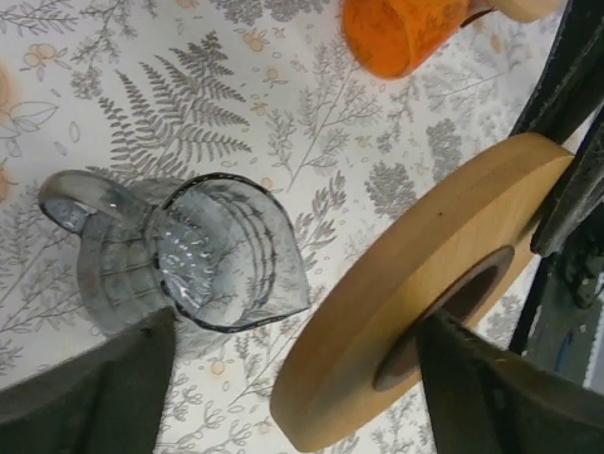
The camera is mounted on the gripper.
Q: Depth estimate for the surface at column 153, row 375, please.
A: That's 0.123 m.
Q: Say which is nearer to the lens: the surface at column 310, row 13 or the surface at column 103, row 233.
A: The surface at column 103, row 233 is the nearer one.
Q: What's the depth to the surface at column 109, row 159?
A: It's 0.303 m away.
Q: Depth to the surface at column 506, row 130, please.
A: Approximately 0.560 m.
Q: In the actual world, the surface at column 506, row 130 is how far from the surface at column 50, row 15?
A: About 0.462 m, straight-line.
